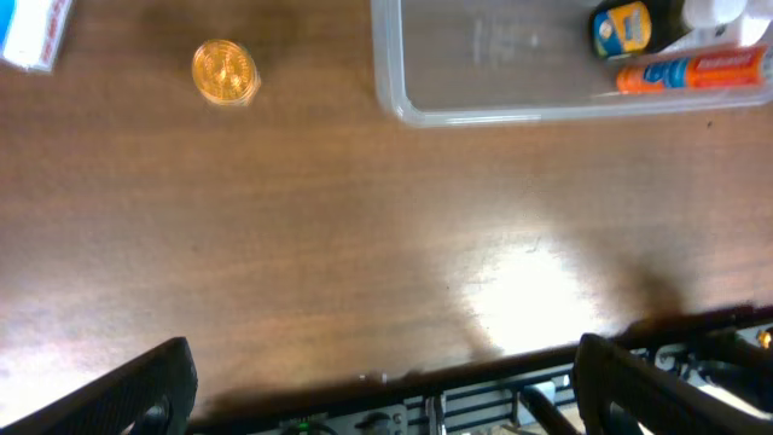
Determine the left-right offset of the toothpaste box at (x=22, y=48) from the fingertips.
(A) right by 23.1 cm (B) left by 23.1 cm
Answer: (B) left by 23.1 cm
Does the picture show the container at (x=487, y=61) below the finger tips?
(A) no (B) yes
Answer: (A) no
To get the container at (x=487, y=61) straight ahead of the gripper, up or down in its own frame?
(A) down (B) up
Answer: (B) up
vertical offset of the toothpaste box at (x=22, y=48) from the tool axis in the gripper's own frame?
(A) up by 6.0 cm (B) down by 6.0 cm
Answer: (A) up by 6.0 cm
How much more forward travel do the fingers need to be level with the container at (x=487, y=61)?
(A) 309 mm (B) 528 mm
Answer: (A) 309 mm
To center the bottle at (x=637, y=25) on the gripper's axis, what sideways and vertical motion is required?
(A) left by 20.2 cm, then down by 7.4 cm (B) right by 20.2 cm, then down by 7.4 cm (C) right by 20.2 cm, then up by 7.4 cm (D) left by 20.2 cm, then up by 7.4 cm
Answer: (C) right by 20.2 cm, then up by 7.4 cm
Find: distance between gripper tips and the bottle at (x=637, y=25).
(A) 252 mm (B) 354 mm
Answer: (B) 354 mm
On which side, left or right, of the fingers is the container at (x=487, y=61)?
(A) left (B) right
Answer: (B) right
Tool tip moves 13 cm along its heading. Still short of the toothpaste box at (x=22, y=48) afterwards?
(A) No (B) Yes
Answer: (B) Yes
